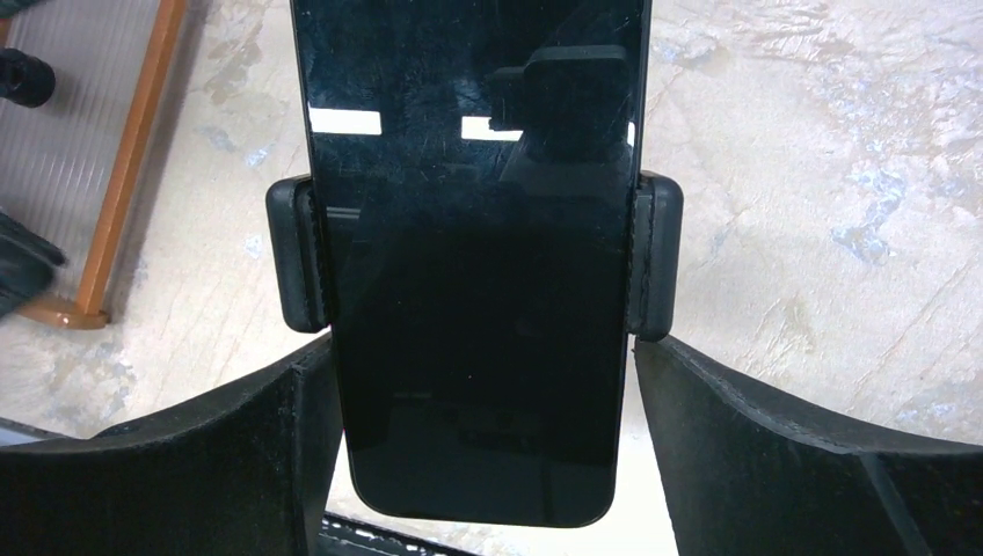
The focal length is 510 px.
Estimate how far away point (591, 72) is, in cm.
9.6
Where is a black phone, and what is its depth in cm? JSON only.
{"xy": [472, 97], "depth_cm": 9.8}
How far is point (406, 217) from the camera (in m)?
0.11
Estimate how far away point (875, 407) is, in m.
0.30
